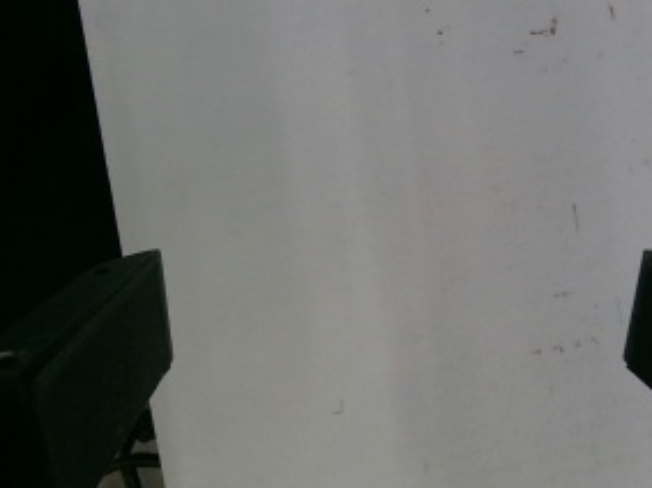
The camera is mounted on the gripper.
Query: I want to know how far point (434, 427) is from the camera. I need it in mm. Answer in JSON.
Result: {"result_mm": 255}
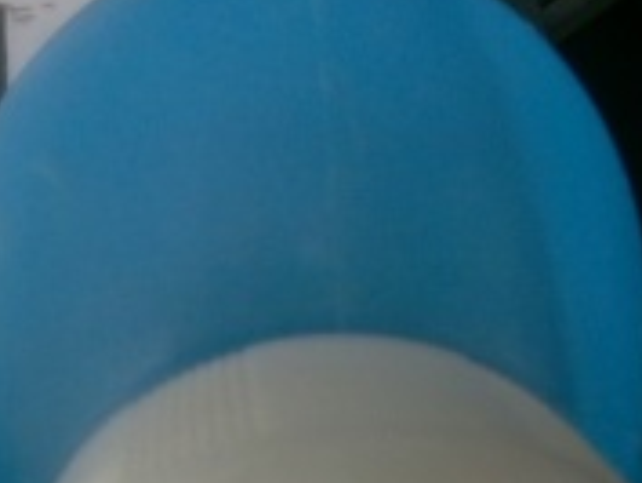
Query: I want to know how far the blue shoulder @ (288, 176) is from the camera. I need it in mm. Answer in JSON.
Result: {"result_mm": 81}
